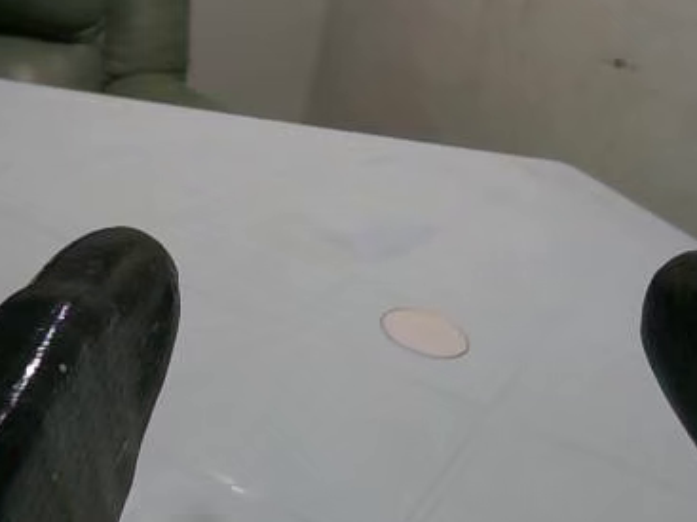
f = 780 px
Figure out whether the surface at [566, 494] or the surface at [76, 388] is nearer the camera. the surface at [76, 388]
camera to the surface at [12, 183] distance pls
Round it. ~48 cm
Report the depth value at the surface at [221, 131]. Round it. ~76 cm
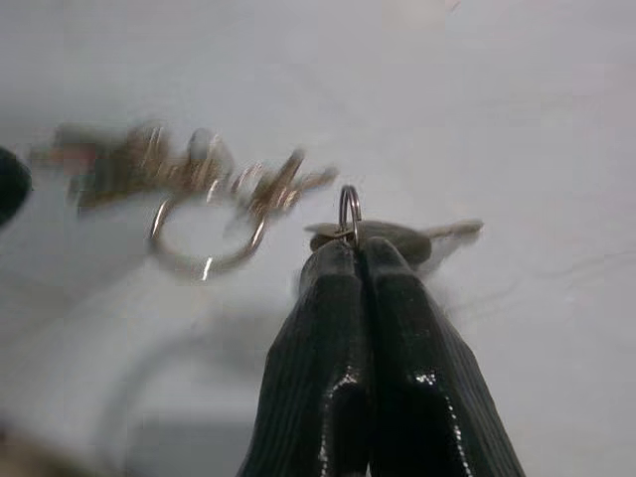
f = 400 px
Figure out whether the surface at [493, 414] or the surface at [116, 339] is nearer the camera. the surface at [493, 414]
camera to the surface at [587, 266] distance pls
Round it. ~14 cm
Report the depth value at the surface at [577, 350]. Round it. ~12 cm
